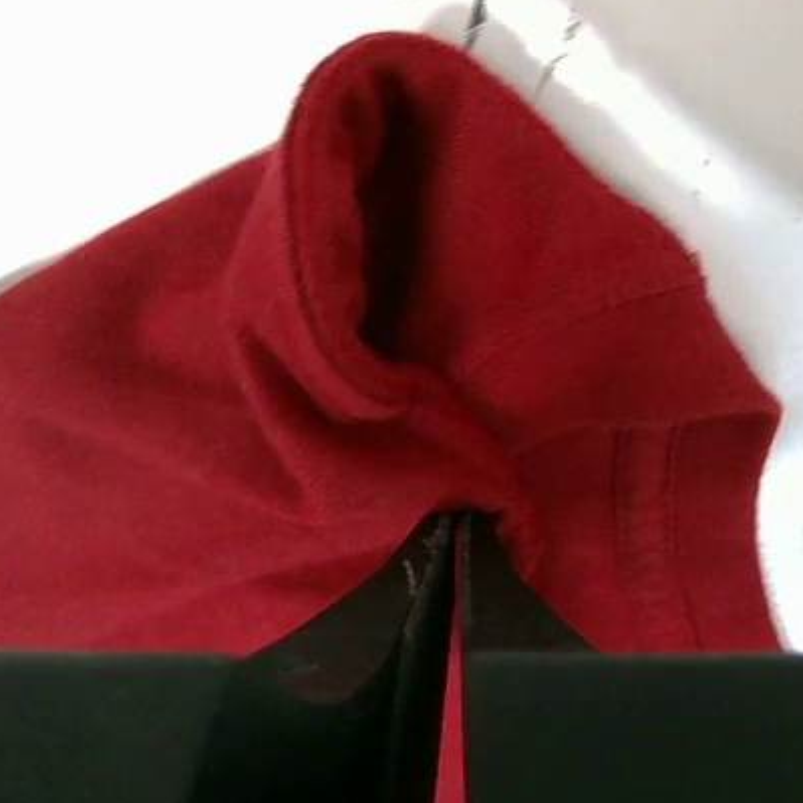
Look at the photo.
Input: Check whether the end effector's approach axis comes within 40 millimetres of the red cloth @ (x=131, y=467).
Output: No
